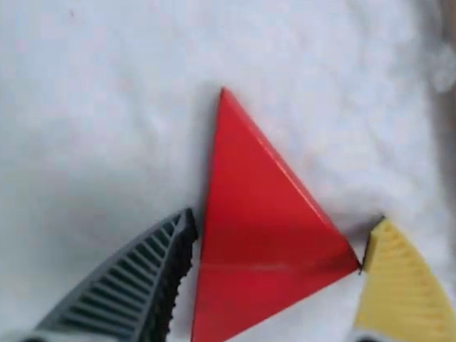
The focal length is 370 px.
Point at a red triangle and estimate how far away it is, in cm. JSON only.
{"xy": [273, 250], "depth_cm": 11.6}
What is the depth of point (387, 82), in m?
0.10
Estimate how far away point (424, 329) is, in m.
0.08
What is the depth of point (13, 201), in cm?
12.2
